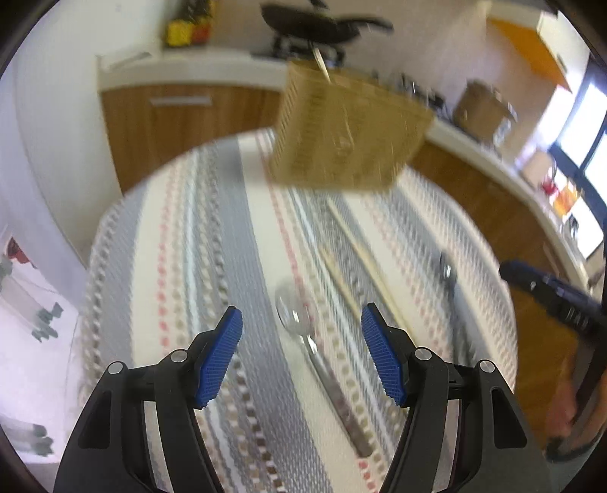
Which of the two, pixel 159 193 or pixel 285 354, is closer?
pixel 285 354

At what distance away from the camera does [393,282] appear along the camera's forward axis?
0.750 feet

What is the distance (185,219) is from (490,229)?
43.08 inches

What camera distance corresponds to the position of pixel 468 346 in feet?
0.667

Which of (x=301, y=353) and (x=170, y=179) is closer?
(x=301, y=353)

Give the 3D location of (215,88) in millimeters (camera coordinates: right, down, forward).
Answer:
(-174, -321, 352)

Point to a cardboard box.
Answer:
[482, 110]

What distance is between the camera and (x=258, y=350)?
160 mm

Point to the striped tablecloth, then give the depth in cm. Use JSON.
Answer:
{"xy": [213, 235], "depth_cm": 20.8}

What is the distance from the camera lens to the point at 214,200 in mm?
233

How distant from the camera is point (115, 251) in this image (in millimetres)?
168

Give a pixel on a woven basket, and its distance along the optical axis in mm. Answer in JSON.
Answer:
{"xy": [349, 128], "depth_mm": 225}

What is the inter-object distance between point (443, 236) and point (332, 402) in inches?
10.95

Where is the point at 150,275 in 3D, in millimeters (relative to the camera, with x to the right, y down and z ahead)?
(-131, 21, 168)

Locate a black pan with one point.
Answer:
(314, 22)

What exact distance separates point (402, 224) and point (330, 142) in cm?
14.2

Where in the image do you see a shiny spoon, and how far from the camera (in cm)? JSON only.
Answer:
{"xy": [294, 310], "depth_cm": 18.7}

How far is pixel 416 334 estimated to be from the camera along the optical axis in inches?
7.80

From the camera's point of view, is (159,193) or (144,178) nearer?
(159,193)

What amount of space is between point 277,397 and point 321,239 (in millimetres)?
156

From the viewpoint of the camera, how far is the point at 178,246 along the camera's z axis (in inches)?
7.54

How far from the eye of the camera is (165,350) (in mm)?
139
